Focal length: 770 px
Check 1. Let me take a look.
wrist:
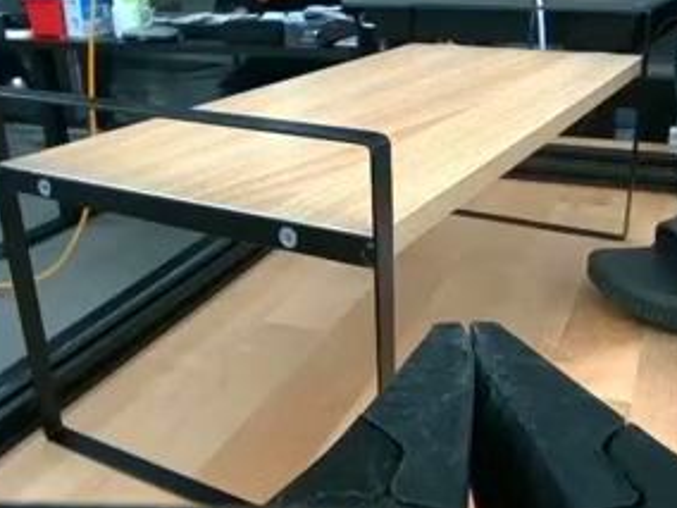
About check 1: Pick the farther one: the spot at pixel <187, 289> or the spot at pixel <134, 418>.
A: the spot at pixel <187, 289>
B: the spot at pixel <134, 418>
A: the spot at pixel <187, 289>
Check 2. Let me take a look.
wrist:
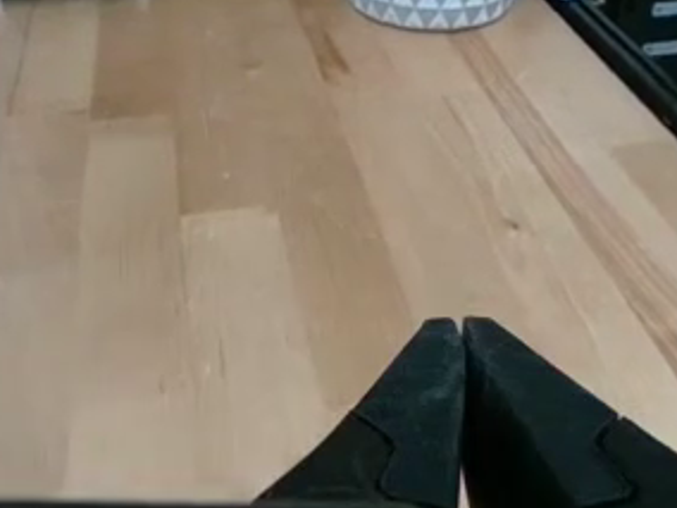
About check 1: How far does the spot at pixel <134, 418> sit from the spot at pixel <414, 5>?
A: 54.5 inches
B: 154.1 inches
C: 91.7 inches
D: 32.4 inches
D: 32.4 inches
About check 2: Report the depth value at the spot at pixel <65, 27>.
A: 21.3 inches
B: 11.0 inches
A: 21.3 inches
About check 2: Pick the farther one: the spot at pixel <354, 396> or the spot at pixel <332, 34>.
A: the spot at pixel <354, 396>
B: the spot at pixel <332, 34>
B: the spot at pixel <332, 34>
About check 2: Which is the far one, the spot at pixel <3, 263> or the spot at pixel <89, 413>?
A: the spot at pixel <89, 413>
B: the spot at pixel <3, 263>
B: the spot at pixel <3, 263>
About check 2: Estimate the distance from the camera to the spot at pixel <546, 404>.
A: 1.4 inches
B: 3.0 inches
B: 3.0 inches
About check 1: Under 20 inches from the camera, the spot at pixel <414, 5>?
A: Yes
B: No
B: No
